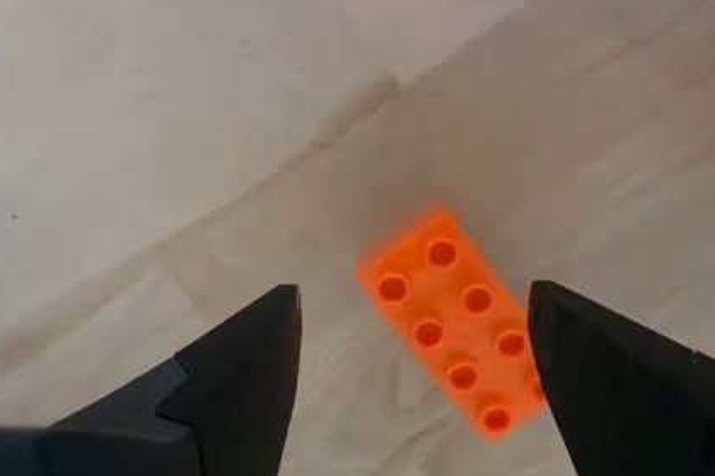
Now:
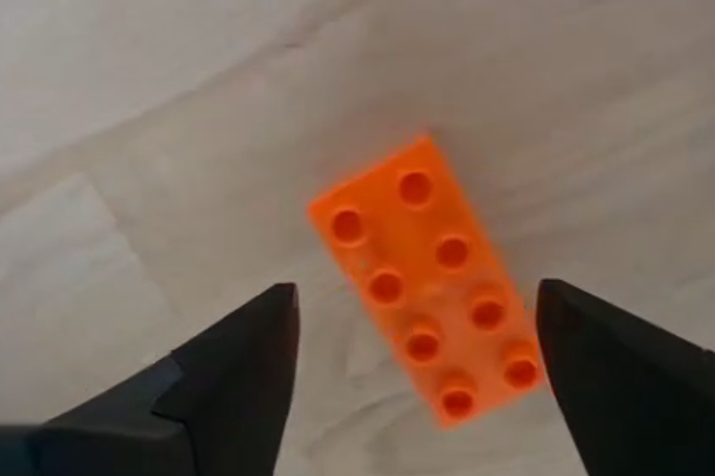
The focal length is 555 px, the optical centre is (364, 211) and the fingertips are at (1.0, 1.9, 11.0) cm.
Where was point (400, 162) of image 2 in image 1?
[427, 232]
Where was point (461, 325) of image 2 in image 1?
[491, 355]
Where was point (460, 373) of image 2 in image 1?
[496, 395]
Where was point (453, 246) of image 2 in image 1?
[477, 295]
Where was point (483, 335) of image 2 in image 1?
[510, 361]
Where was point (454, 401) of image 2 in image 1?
[494, 418]
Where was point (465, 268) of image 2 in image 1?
[489, 311]
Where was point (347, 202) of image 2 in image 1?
[389, 268]
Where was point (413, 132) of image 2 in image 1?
[432, 204]
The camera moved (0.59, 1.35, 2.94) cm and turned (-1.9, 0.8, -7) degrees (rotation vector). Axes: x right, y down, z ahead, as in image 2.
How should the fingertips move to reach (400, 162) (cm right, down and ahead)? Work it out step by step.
In image 1: (427, 232)
Lens distortion: small
Corrected for the turn = (427, 232) rotated by (1.9, -0.8, 7) degrees = (417, 221)
Shift in y = 221 - 162 = 59 px
Pixels from centre = 221 - 211 = 10 px
Depth = (focal length * move down - pixels from centre * move ahead) / shift = (555 * 1.35 - 10 * 2.94) / 59 = (749.25 - 29.4) / 59 = 719.85 / 59 = 12.2 cm
Right of the camera = (x - centre x) * depth / focal length = (400 - 364) * 12.2 / 555 = 0.8 cm
Down from the camera = (y - centre y) * depth / focal length = (162 - 211) * 12.2 / 555 = -1.1 cm
Offset = (right, down, depth) - fingertips = (0.8, -1.1, 12.2) - (1.0, 1.9, 11.0) = (-0.2, -3.0, 1.2) cm
Would closing now pinch that exact spot? no
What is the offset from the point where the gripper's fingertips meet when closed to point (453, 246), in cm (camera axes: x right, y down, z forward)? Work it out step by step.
In image 1: (477, 295)
Lens distortion: small
Corrected for the turn = (477, 295) rotated by (1.9, -0.8, 7) degrees = (459, 289)
Shift in y = 289 - 246 = 43 px
Pixels from centre = 289 - 211 = 78 px
Depth = (focal length * move down - pixels from centre * move ahead) / shift = (555 * 1.35 - 78 * 2.94) / 43 = (749.25 - 229.32) / 43 = 519.93 / 43 = 12.1 cm
Right of the camera = (x - centre x) * depth / focal length = (453 - 364) * 12.1 / 555 = 1.9 cm
Down from the camera = (y - centre y) * depth / focal length = (246 - 211) * 12.1 / 555 = 0.8 cm
Offset = (right, down, depth) - fingertips = (1.9, 0.8, 12.1) - (1.0, 1.9, 11.0) = (0.9, -1.1, 1.1) cm
Would closing now pinch that exact spot? maybe
